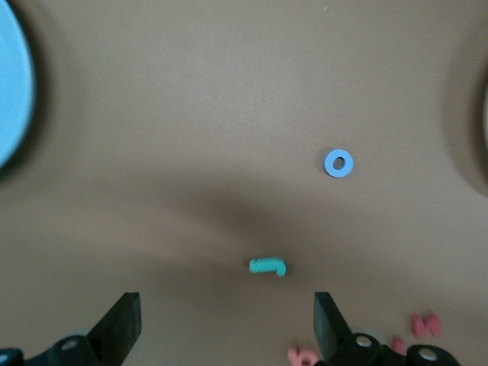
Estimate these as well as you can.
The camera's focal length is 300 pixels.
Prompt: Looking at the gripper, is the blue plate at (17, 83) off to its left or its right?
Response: left

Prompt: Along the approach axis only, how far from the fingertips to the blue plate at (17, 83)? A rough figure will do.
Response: 3 inches

